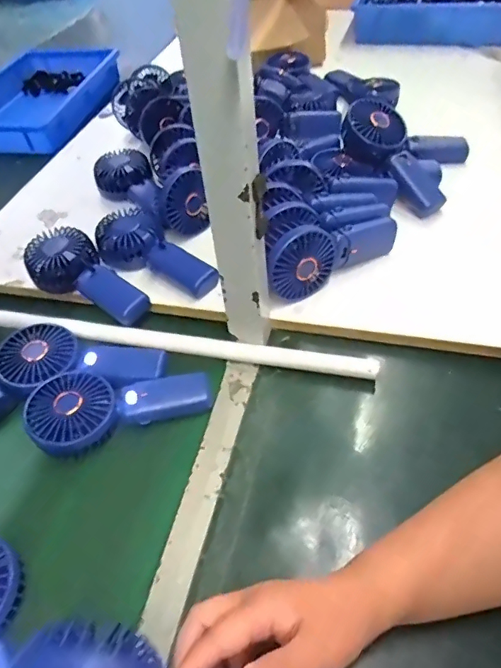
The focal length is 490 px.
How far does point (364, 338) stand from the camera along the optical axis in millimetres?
552

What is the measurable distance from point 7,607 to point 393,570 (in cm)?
29.6

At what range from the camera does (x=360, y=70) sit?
3.438 feet

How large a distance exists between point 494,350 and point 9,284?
1.911 ft

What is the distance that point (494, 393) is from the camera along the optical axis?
49.5cm

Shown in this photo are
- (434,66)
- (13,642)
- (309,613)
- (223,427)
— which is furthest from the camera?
(434,66)

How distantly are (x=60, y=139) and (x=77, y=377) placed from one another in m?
0.623

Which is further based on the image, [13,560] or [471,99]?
[471,99]

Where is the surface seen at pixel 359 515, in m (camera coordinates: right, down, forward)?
(0.095, 0.159, 0.433)

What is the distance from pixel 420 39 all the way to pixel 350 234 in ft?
2.446

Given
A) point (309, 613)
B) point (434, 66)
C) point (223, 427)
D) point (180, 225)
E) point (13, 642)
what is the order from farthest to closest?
point (434, 66)
point (180, 225)
point (223, 427)
point (13, 642)
point (309, 613)

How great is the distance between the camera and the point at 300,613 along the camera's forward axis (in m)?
0.312

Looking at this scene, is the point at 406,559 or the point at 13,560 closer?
the point at 406,559

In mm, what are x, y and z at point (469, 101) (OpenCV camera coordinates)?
(450, -478, 1013)

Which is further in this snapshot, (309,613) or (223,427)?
(223,427)

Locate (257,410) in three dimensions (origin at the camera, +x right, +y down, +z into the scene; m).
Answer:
(0.007, 0.079, 0.509)

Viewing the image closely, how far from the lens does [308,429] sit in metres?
0.494

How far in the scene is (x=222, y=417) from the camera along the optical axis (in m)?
0.513

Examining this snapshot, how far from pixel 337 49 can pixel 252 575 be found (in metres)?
1.030

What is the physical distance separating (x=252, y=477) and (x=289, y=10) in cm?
121.9

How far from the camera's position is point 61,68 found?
1.077 meters

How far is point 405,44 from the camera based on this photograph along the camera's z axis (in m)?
1.048

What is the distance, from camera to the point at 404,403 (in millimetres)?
504
